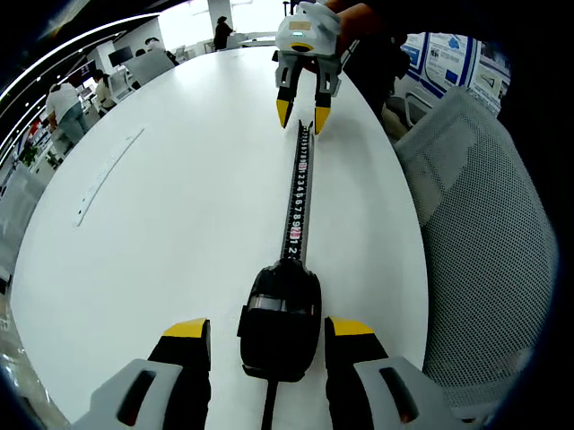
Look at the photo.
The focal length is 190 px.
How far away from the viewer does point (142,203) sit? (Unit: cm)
Roughly 24 centimetres from the viewpoint.
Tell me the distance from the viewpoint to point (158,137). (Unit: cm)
Estimated at 33 centimetres.
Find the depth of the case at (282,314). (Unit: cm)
Roughly 8 centimetres.
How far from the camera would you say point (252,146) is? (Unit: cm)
That's 28 centimetres.
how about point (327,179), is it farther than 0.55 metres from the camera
No
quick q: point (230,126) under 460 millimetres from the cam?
Yes
